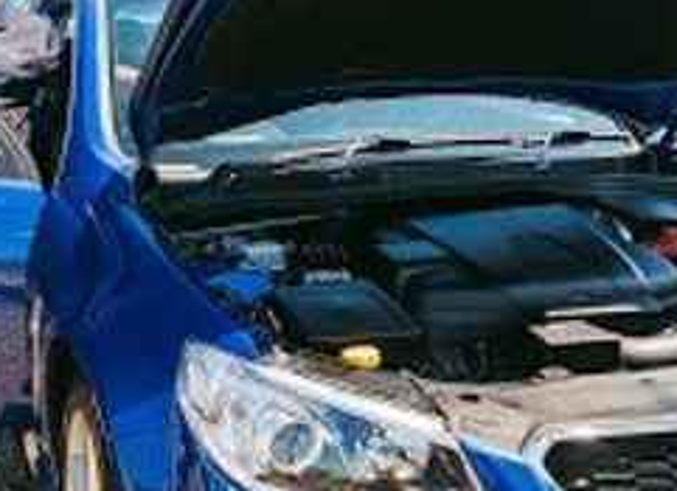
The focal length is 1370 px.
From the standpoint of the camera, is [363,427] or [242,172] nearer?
[363,427]

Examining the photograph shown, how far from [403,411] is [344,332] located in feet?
0.96

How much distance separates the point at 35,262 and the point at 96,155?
32 centimetres

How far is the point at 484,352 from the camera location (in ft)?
9.49

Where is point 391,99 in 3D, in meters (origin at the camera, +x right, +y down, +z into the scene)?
(0.14, -0.39, 3.68)

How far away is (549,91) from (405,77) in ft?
1.55

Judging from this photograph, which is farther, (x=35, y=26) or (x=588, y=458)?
(x=35, y=26)

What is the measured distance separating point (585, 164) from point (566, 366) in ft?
3.25

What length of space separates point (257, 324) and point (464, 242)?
0.69 metres

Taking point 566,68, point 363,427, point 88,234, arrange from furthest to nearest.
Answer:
point 566,68
point 88,234
point 363,427

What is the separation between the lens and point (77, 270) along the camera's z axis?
10.0 ft

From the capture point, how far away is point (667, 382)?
2644 millimetres

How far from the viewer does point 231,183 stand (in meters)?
3.11

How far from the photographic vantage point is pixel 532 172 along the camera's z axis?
349 cm

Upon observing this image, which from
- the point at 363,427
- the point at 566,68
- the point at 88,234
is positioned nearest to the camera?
the point at 363,427

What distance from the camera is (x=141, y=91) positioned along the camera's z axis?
123 inches

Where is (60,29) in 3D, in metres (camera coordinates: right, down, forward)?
(-0.85, -0.67, 4.13)

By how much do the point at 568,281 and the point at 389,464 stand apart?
0.79 meters

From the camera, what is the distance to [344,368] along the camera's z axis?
2.53 metres

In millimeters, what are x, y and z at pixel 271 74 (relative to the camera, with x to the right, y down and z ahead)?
(-166, -423, 3368)

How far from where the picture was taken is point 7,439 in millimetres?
4839

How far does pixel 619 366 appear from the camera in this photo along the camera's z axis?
9.12ft

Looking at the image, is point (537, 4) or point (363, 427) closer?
point (363, 427)
